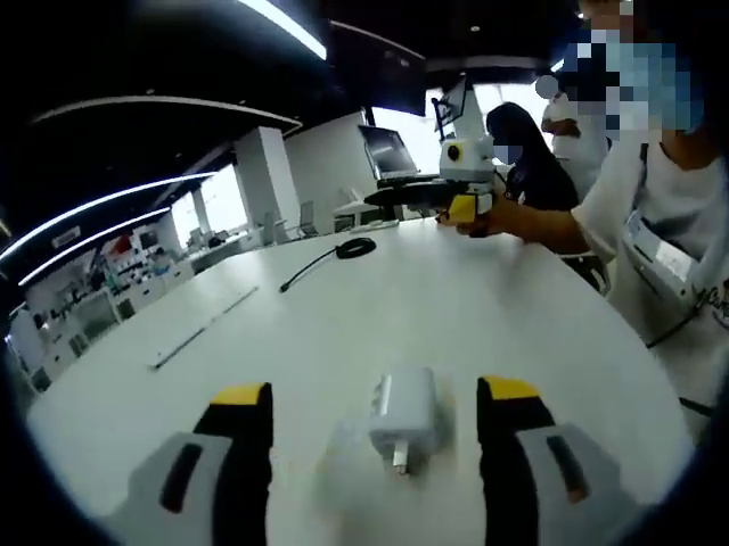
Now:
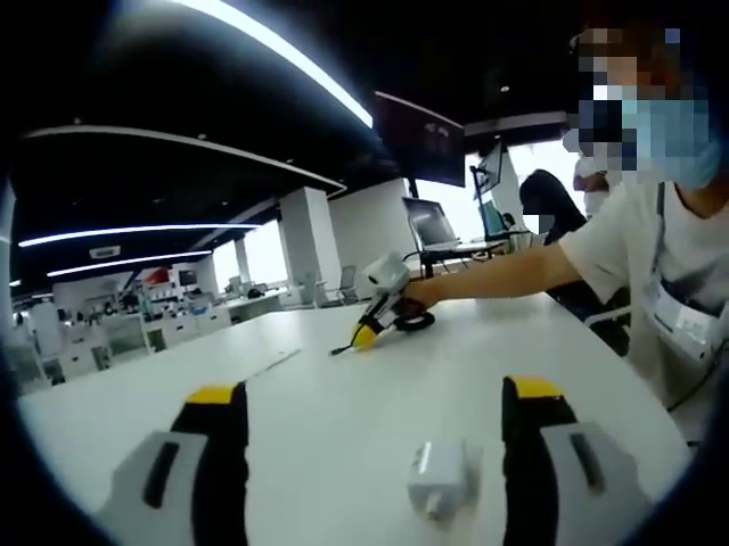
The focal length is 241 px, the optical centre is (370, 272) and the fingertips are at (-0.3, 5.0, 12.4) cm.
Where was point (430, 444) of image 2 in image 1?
[391, 376]
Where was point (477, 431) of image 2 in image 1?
[448, 366]
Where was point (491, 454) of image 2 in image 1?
[463, 389]
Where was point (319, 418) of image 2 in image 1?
[278, 355]
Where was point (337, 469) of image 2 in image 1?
[298, 411]
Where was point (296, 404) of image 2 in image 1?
[255, 343]
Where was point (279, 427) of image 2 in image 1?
[239, 370]
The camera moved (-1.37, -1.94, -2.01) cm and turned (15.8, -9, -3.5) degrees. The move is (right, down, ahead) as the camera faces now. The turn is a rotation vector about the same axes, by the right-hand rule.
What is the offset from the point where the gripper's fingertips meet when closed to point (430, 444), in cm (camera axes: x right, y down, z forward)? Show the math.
Match in image 1: (391, 376)
Lens distortion: too large to triangulate
Depth by eye ~ 13.6 cm
Right of the camera ~ 4.3 cm
Down from the camera ~ 12.3 cm
From the fingertips = (right, down, depth) - fingertips = (4.3, 12.3, 13.6) - (-0.3, 5.0, 12.4) = (4.6, 7.3, 1.2) cm
Would the fingertips close on that exact spot? no
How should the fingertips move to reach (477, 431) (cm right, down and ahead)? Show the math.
Match in image 1: (448, 366)
Lens distortion: too large to triangulate
Depth by eye ~ 16.7 cm
Right of the camera ~ 9.8 cm
Down from the camera ~ 14.5 cm
From the fingertips = (right, down, depth) - fingertips = (9.8, 14.5, 16.7) - (-0.3, 5.0, 12.4) = (10.1, 9.5, 4.3) cm
Would the fingertips close on that exact spot? no
